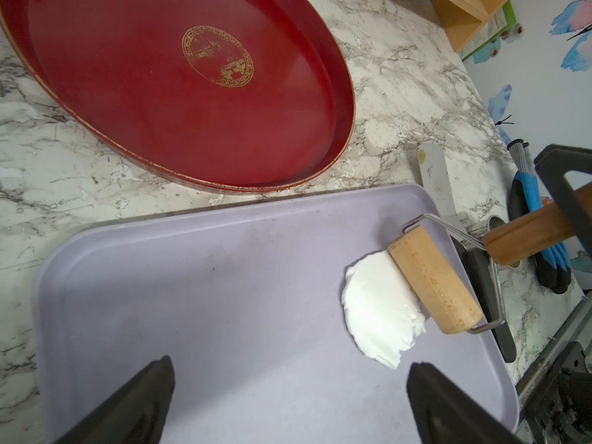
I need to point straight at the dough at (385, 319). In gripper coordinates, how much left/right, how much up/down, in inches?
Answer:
3.6 to the right and 3.7 down
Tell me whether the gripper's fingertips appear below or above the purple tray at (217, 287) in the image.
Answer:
below
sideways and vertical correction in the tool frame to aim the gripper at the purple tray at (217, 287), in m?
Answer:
0.053 to the left and 0.031 down
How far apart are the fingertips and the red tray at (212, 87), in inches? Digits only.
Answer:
9.5
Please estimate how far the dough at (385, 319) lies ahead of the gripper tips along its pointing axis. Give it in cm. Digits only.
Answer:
11.9
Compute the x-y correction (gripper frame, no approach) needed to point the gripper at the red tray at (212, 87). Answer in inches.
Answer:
2.9 to the left and 3.7 up
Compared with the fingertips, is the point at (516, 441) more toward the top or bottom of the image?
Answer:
bottom
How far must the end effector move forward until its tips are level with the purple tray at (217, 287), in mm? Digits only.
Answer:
86
